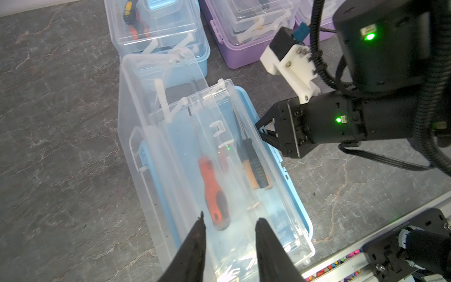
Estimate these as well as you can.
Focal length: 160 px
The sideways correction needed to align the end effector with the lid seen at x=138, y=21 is 6.7 inches to the left.
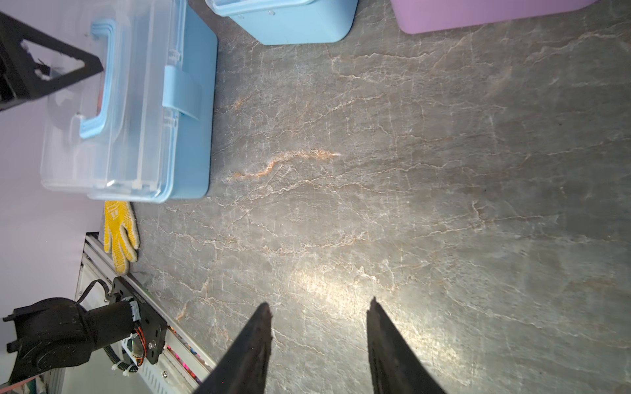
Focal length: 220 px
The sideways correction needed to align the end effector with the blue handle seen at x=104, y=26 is 10.0 inches to the left.
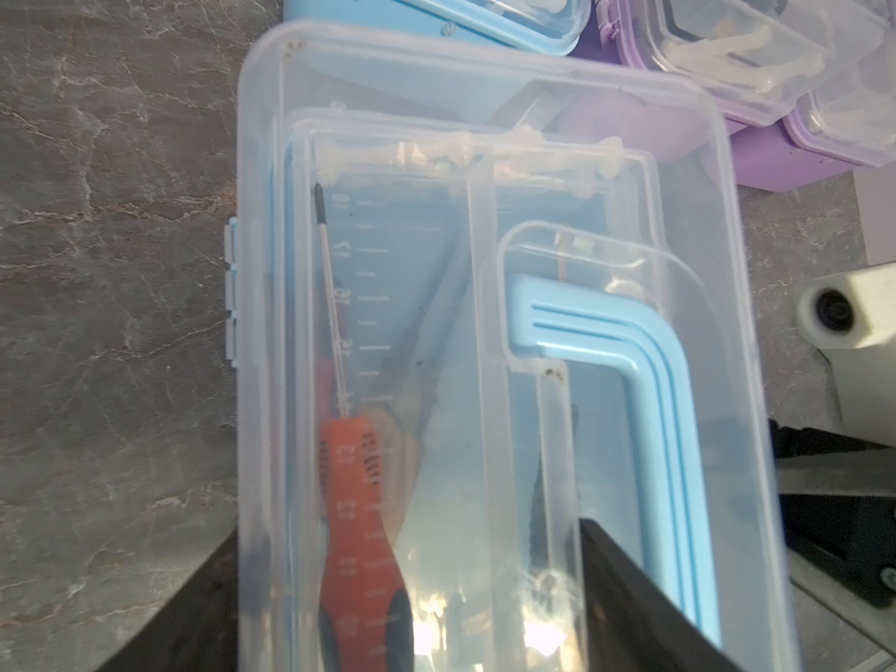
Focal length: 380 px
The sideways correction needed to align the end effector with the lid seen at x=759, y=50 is 8.2 inches to the right.
